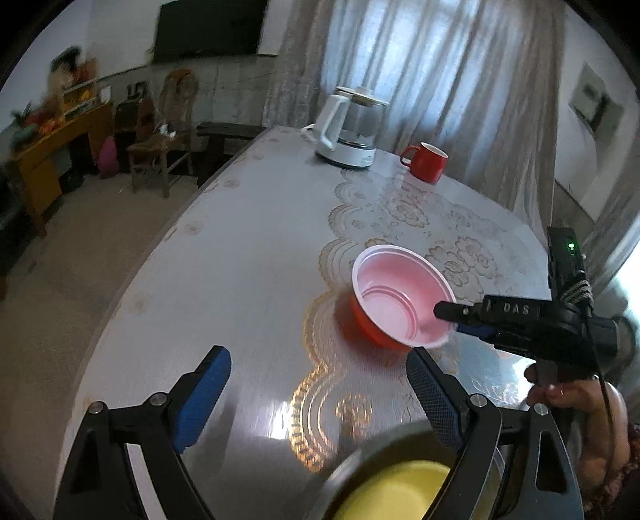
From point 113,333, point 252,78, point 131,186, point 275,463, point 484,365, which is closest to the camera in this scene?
point 275,463

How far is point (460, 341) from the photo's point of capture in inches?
10.08

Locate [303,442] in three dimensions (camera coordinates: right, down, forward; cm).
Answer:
(-1.1, 12.6, 16.0)

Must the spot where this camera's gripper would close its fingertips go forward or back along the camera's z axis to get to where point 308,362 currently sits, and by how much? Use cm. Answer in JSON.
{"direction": "forward", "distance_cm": 7.5}

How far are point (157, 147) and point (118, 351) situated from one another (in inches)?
69.76

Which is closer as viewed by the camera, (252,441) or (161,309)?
(252,441)

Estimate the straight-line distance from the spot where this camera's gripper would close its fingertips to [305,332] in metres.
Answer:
0.096

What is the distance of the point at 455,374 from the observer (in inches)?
8.85

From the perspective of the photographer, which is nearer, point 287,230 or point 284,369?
point 284,369

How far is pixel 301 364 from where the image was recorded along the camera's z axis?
0.667ft

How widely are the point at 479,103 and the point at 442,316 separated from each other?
1.768 meters

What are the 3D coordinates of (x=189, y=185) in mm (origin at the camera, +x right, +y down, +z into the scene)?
(-1044, -752, 1681)

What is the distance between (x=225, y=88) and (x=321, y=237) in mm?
1858

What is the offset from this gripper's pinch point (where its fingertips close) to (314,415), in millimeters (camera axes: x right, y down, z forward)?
(-3, 75, 46)

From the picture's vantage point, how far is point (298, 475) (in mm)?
141

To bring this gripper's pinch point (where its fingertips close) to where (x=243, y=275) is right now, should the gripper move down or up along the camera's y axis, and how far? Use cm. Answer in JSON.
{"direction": "up", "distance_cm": 3.8}

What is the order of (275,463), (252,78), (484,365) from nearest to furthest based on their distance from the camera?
(275,463)
(484,365)
(252,78)

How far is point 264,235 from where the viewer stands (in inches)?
11.65

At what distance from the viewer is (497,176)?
128.6 cm

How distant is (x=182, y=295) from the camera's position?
0.217 metres

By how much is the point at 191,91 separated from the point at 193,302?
1.996 meters

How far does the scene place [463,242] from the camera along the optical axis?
1.345ft

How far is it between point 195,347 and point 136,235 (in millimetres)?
1532

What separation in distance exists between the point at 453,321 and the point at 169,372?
252 millimetres

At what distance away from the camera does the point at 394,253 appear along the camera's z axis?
0.251 meters

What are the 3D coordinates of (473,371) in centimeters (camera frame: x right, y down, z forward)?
(18.2, 10.8, 23.1)

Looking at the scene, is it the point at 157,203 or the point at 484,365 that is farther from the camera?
the point at 157,203
